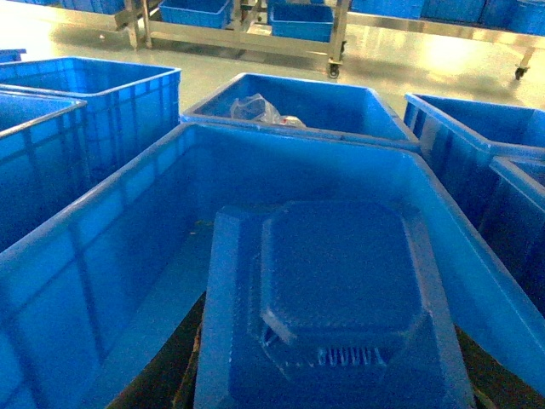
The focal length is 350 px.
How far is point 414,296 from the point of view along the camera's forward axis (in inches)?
2.56

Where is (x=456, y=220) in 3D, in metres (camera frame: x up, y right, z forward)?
(-0.006, 0.156, 0.305)

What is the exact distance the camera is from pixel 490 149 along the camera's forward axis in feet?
1.573

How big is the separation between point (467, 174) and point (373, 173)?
0.171 meters

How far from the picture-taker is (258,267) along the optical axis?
2.62 inches

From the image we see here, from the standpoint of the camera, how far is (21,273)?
0.661ft

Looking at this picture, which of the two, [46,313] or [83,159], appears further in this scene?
[83,159]

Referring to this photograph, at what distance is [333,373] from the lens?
61 millimetres

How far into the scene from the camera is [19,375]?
0.209m

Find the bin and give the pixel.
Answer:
[103, 246]

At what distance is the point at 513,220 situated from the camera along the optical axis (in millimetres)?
420

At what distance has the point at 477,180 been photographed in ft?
1.664

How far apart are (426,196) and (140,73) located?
2.728 ft

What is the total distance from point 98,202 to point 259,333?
0.831 ft

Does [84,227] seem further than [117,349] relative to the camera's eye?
No

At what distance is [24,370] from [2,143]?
278 mm

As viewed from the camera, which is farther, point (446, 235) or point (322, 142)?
point (322, 142)

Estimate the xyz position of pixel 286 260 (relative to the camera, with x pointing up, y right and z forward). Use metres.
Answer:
(-0.009, 0.001, 0.067)
